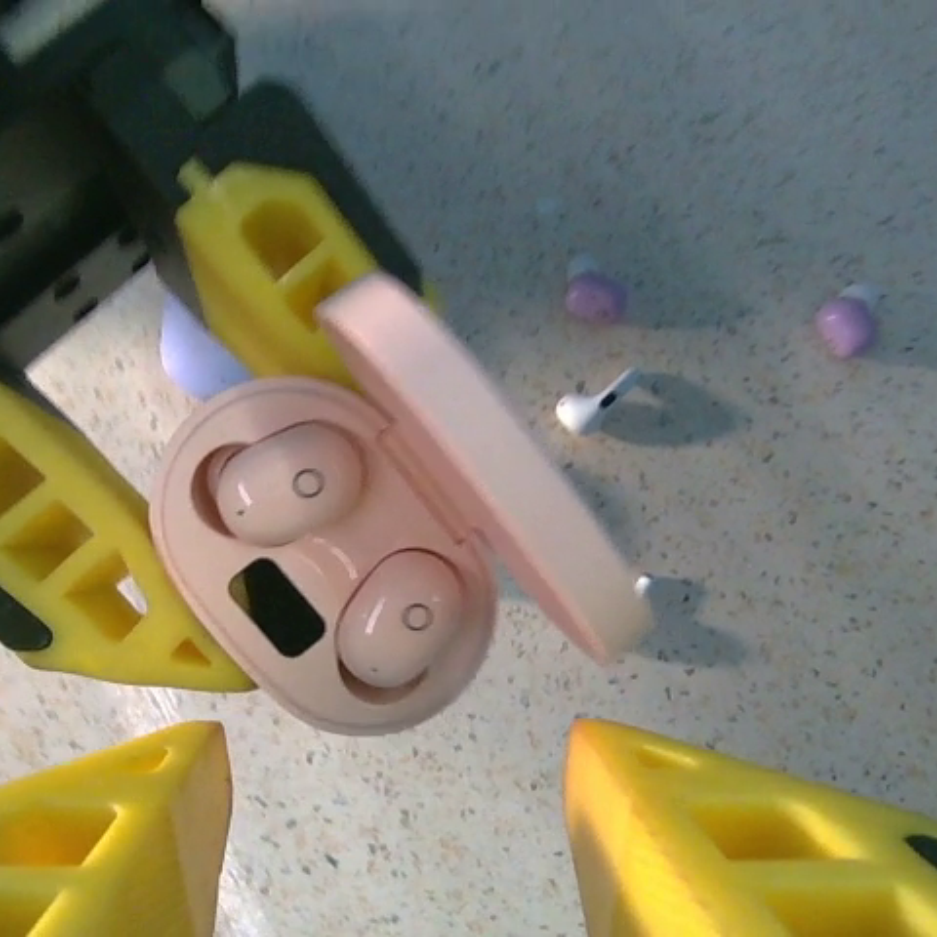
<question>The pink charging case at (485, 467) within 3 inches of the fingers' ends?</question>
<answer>yep</answer>
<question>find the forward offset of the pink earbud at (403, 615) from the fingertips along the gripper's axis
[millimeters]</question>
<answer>22 millimeters</answer>
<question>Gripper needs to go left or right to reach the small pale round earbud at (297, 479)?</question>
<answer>left</answer>
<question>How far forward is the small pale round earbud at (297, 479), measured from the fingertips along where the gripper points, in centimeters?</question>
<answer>2.5 centimeters</answer>
